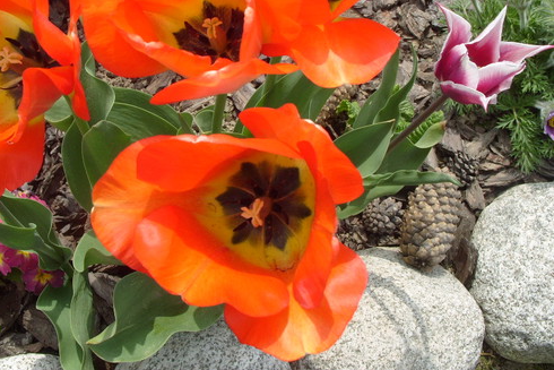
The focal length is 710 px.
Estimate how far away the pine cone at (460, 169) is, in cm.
63.5
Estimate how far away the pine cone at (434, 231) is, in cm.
58.2
